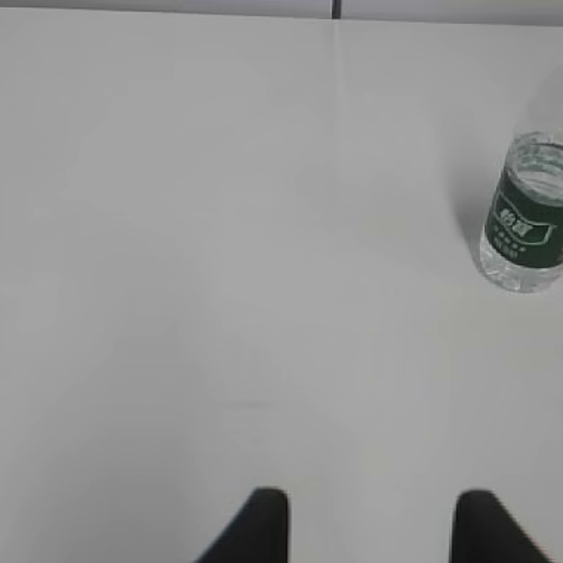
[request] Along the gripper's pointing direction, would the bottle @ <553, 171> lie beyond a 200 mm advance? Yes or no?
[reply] Yes
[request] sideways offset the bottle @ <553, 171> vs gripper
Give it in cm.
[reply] It's 10.1 cm to the right.
